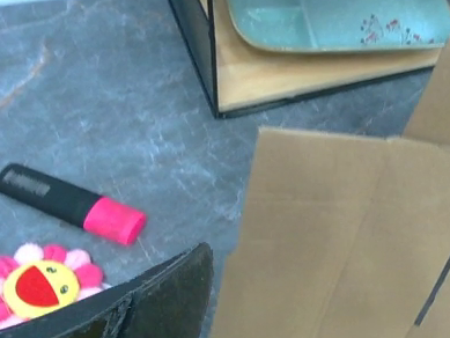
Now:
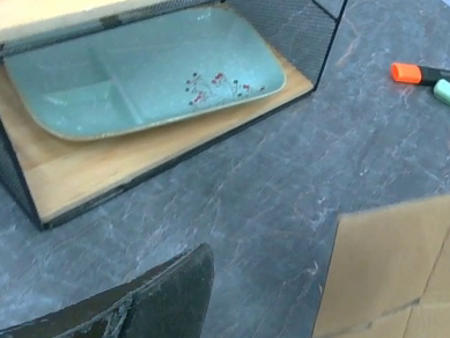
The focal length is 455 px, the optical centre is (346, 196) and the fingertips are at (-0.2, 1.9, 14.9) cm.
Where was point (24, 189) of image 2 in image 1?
[213, 81]
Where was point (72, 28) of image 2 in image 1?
out of view
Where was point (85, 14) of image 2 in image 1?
out of view
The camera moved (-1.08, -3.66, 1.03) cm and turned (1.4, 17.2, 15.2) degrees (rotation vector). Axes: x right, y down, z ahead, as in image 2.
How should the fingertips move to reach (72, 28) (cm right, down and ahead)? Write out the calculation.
In image 1: out of view, so can't triangulate
Depth by eye ≈ 23.7 cm
Right of the camera ≈ -14.5 cm
Down from the camera ≈ -8.9 cm
Offset = (right, down, depth) − fingertips = (-14.5, -8.9, 23.7) − (-0.2, 1.9, 14.9) = (-14.3, -10.8, 8.8) cm
Between the fingers? no
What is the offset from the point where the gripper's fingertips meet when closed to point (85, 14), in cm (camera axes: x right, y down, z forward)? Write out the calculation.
In image 1: out of view, so can't triangulate
Depth by eye ≈ 23.9 cm
Right of the camera ≈ -14.0 cm
Down from the camera ≈ -9.7 cm
Offset = (right, down, depth) − fingertips = (-14.0, -9.7, 23.9) − (-0.2, 1.9, 14.9) = (-13.8, -11.6, 9.0) cm
Between the fingers? no
